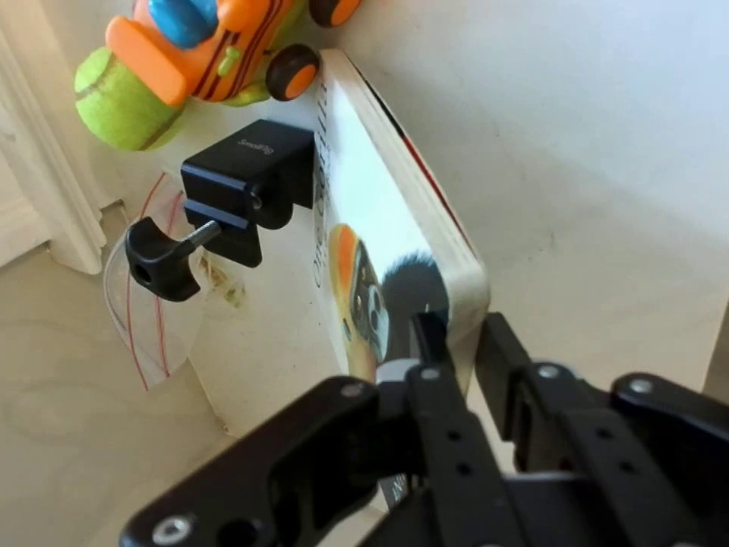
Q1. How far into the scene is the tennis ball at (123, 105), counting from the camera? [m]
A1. 0.333 metres

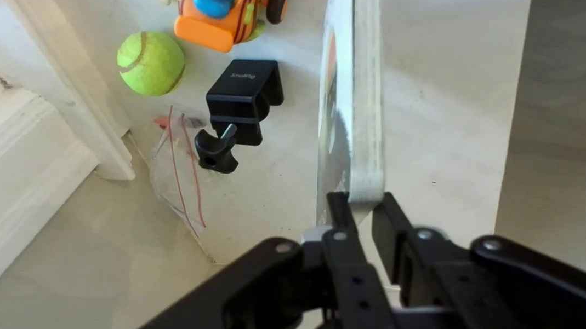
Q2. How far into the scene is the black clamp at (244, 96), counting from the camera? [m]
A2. 0.361 metres

